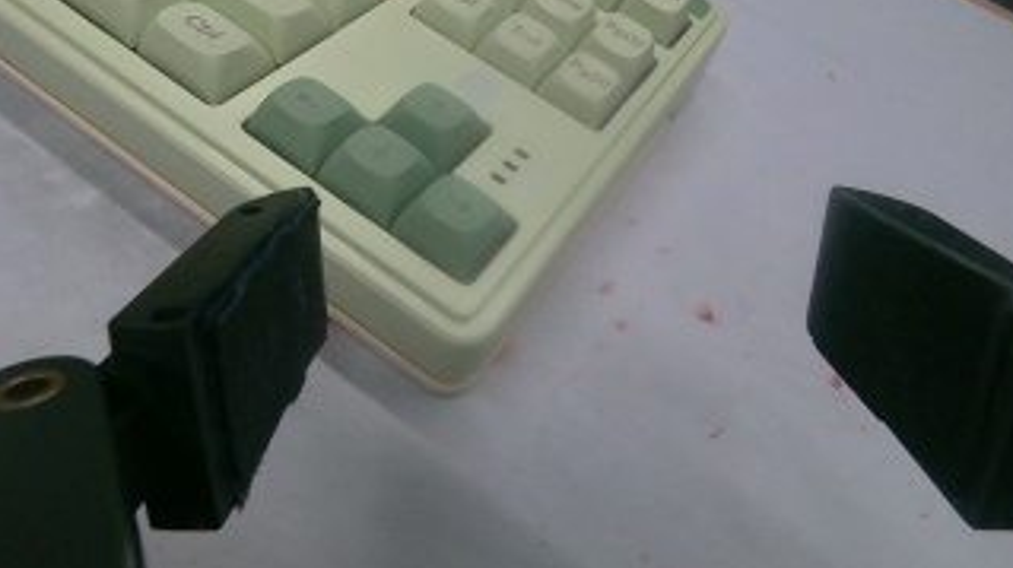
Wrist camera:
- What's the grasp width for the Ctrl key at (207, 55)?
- 23 mm
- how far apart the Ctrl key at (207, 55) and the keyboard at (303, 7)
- 26 mm
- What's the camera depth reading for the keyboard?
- 157 mm
